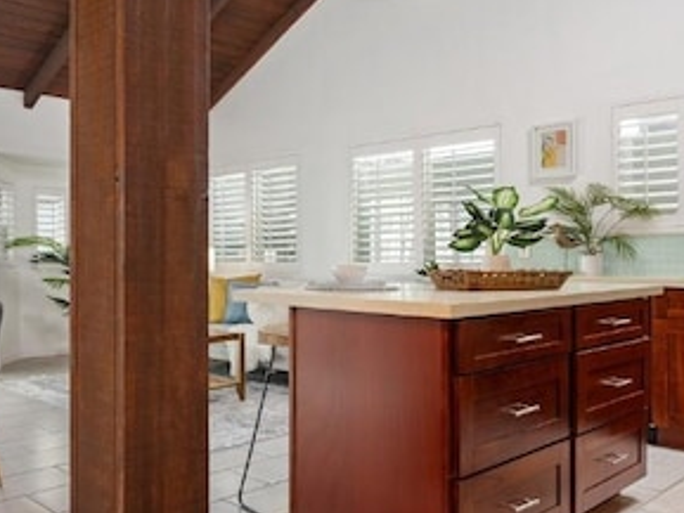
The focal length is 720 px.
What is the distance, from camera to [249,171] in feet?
22.8

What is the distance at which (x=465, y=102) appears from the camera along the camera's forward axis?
17.9 feet

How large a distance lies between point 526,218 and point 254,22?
442 cm

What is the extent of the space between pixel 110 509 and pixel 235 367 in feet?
13.0

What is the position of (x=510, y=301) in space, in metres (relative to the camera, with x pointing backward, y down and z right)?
(-2.30, 0.14, 0.49)

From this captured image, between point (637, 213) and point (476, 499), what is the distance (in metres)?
3.01

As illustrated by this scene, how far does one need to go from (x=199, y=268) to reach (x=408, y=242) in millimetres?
4039

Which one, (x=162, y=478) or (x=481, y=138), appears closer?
(x=162, y=478)

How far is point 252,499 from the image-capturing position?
3082mm

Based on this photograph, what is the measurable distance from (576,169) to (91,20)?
3.87 meters

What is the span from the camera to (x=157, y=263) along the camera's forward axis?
5.58 feet

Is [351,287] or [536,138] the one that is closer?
[351,287]

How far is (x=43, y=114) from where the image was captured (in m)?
6.61

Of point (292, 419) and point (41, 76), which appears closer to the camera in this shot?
point (292, 419)

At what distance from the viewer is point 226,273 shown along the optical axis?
19.2ft

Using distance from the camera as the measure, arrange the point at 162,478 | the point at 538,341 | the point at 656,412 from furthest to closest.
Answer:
the point at 656,412 > the point at 538,341 > the point at 162,478

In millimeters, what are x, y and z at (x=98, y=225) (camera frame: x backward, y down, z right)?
(-1683, -75, -598)

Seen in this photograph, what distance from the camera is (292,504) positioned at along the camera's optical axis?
2535 mm

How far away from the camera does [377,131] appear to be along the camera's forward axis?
596 cm

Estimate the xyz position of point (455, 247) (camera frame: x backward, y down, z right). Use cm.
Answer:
(-280, -4, 41)

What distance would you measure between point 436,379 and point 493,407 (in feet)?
0.91

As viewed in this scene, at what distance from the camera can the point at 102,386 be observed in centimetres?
168

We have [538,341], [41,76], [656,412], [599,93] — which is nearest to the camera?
[538,341]
